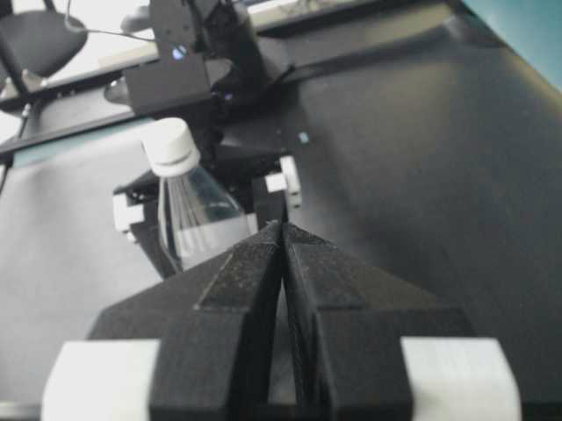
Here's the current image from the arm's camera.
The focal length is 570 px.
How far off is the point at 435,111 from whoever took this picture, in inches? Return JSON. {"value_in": 27.1}
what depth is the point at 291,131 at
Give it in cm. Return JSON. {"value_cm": 72.4}
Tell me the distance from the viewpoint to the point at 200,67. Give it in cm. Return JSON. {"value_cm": 41.1}
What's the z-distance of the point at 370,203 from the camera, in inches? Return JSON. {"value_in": 23.1}
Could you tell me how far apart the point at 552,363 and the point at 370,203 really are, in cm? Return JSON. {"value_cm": 23.8}
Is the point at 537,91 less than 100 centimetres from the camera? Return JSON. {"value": true}
